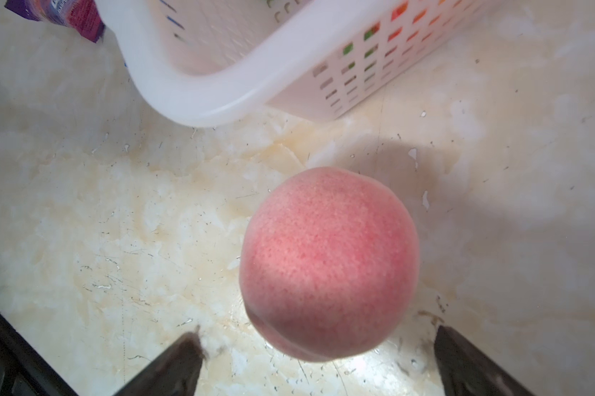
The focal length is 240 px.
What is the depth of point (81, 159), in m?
0.259
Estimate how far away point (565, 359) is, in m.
0.119
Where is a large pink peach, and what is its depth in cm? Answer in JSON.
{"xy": [329, 265], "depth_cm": 8.0}
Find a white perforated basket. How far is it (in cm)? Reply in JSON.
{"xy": [297, 70], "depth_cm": 6.5}
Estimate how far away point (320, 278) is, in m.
0.080
